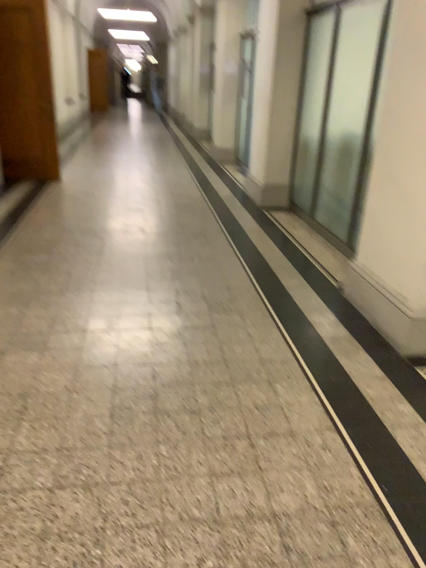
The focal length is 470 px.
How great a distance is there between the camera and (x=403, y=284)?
2.69 m

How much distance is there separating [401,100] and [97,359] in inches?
89.8

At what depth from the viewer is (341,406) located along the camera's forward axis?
7.58 feet

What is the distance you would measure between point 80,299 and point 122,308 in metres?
0.33

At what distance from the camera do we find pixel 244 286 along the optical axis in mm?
3586

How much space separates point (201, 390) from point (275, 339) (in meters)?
0.69

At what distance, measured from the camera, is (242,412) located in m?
2.24

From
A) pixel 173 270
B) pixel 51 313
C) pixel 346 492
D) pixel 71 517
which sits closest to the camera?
pixel 71 517

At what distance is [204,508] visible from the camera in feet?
5.68

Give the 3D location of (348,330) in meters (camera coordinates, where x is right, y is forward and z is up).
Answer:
(0.86, 3.03, -0.31)

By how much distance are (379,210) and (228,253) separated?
5.14ft

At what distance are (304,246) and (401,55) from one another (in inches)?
82.2

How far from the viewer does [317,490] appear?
1827 millimetres

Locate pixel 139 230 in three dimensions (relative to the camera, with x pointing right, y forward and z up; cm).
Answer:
(-74, 473, 51)

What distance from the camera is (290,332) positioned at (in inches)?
117

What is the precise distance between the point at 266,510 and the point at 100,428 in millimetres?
808

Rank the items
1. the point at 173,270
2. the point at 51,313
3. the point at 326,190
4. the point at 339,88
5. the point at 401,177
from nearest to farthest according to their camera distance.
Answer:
1. the point at 401,177
2. the point at 51,313
3. the point at 173,270
4. the point at 339,88
5. the point at 326,190

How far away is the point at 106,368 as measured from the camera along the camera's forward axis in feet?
8.28

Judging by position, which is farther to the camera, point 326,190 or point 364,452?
point 326,190

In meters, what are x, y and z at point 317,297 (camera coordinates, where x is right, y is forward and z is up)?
(0.76, 3.49, -0.11)

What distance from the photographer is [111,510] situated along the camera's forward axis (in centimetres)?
171

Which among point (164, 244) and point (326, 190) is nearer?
point (164, 244)

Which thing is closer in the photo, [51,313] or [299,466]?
[299,466]
